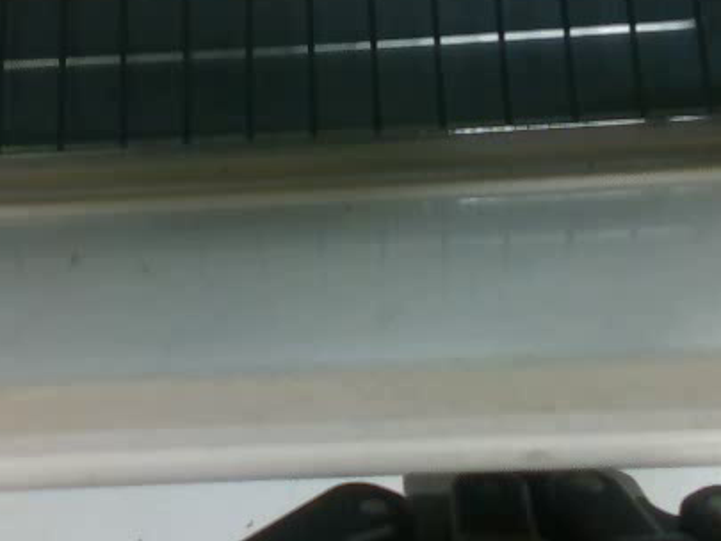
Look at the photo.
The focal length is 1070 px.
### Estimate the distance that separates the spot at pixel <305, 319> and the spot at pixel <235, 182>. In millimeters, please. A rough figure will do. Reply in plain English.
distance from the spot at pixel <305, 319> to the spot at pixel <235, 182> is roughly 58 millimeters

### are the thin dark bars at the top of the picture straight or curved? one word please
straight

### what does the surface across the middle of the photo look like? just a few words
smooth, pale grey and slightly shiny

### Estimate the real-world distance between the rack at <314, 27> and the spot at pixel <98, 159>. In millimeters, please. A rough figure will do. Reply in plain English.
The segment joining the rack at <314, 27> and the spot at pixel <98, 159> has a length of 96 millimeters.

### Report the depth value at the spot at pixel <280, 9>. In millimeters, please. A rough figure will do. Reply in plain English.
The estimated depth of the spot at pixel <280, 9> from the camera is 411 millimeters.

### Tell me the distance from the viewpoint to the rack at <314, 27>. In millimeters, please. A rough figure will do. Reply in plain English.
The rack at <314, 27> appears at a camera distance of 409 millimeters.

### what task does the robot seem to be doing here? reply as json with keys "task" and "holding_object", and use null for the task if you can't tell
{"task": null, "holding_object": false}

